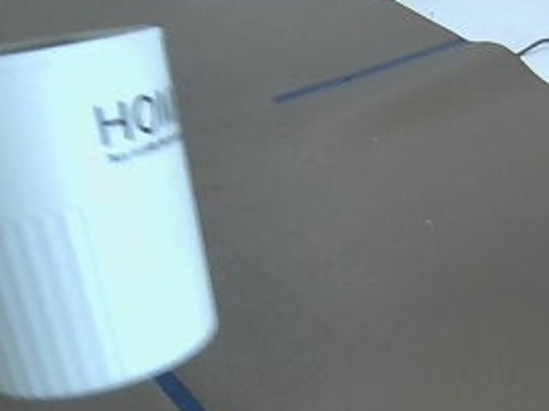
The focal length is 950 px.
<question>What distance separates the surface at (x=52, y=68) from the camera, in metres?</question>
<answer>Close to 0.284 metres.</answer>
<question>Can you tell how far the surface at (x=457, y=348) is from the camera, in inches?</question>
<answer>I'd estimate 19.6 inches.</answer>
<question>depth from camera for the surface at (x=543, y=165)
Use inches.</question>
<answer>The surface at (x=543, y=165) sits about 25.4 inches away.</answer>
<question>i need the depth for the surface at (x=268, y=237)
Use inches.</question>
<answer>That's 23.0 inches.</answer>
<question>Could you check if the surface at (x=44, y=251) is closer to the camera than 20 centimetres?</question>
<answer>no</answer>
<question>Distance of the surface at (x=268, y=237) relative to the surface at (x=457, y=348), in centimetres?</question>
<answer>That's roughly 14.5 centimetres.</answer>
